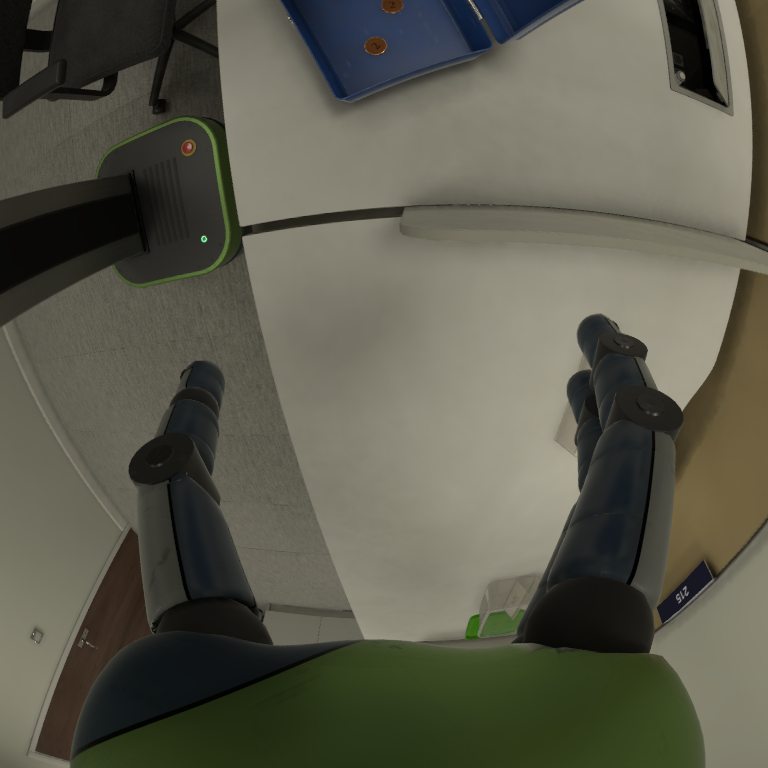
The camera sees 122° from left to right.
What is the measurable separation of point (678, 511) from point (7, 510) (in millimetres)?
2818

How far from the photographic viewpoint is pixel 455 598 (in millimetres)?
870

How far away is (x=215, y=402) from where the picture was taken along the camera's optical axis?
4.46 inches

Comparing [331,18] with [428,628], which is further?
[428,628]

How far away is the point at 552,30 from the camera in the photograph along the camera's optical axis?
0.24m

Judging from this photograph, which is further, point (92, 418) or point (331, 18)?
point (92, 418)

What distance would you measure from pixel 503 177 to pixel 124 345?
5.417 ft

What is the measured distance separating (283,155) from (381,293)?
0.681ft

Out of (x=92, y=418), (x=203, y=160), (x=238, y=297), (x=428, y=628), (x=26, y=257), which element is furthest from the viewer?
(x=92, y=418)

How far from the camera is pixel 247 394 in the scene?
1.45 metres

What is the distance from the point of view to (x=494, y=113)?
310mm

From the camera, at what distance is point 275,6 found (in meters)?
0.24

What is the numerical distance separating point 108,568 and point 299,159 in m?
2.91

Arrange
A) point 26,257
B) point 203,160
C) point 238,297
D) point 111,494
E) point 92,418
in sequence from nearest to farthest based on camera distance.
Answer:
point 26,257 < point 203,160 < point 238,297 < point 92,418 < point 111,494

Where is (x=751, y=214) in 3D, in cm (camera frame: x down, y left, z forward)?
(-27.6, -59.7, 32.0)

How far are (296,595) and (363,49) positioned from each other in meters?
3.10

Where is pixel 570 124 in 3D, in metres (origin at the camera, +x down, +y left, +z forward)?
(-0.300, -0.216, 0.304)

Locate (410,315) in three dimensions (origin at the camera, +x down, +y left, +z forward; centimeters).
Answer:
(-8.6, -3.3, 44.9)

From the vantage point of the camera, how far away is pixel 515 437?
54.8 centimetres

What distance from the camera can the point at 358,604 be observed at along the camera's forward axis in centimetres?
91.1

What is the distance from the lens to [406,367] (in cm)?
48.9

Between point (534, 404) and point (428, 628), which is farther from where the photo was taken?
point (428, 628)

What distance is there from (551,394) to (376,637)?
3.622 feet
